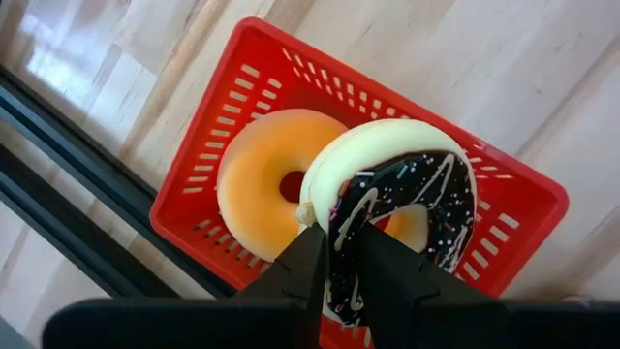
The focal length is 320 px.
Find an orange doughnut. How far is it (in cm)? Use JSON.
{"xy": [274, 148], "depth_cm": 15.4}
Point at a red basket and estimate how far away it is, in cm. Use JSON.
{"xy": [274, 74], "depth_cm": 16.4}
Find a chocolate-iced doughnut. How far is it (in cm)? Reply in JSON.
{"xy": [397, 164], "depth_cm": 9.5}
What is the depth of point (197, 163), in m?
0.160
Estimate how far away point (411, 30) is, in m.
0.174
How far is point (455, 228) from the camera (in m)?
0.121
